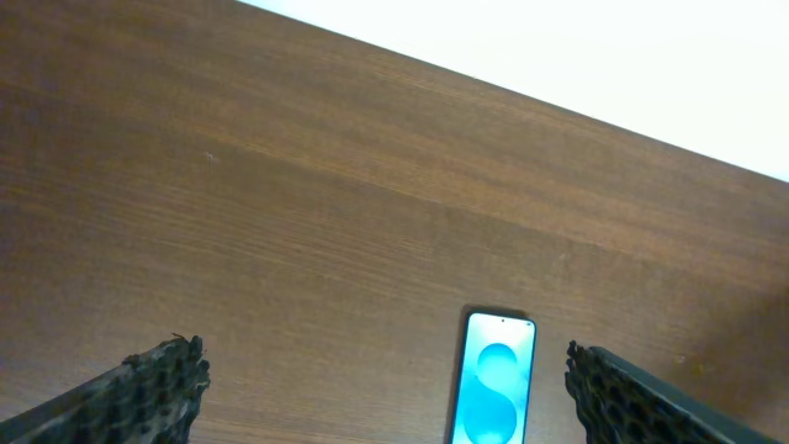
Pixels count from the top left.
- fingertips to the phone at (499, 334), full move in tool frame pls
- right by 10.7 cm / down by 21.2 cm / forward by 24.8 cm
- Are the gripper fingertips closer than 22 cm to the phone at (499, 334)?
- no
